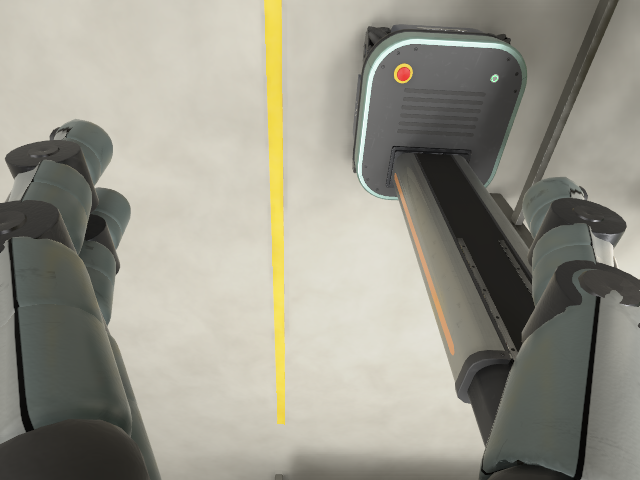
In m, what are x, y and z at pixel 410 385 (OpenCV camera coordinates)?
(0.522, 0.839, 2.213)

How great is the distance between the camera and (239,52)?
118.6 cm

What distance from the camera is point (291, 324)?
75.40 inches

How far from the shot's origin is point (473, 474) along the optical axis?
287.7 cm

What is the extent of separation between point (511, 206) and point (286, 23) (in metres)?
1.06

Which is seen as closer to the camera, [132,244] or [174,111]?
[174,111]

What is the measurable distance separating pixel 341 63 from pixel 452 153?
17.70 inches

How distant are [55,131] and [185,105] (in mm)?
1295

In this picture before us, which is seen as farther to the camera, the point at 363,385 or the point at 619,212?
the point at 363,385

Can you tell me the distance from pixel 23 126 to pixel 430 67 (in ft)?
4.45

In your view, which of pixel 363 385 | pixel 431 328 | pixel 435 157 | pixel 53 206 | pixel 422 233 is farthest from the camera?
pixel 363 385

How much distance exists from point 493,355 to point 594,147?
1.21 metres

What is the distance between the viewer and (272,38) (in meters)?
1.16

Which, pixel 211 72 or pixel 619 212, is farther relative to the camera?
pixel 619 212

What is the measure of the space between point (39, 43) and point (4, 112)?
0.30m

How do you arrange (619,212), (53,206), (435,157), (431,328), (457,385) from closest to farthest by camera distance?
(53,206) → (457,385) → (435,157) → (619,212) → (431,328)

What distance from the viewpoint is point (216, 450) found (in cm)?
268.7

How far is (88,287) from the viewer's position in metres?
0.07

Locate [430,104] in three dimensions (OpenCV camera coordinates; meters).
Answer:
(0.296, -0.363, 1.029)

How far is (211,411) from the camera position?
239.2 centimetres

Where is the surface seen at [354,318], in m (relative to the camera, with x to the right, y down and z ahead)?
(0.170, 0.386, 1.886)

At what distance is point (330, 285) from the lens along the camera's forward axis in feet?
5.77

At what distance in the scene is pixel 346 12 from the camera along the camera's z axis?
1.12 metres
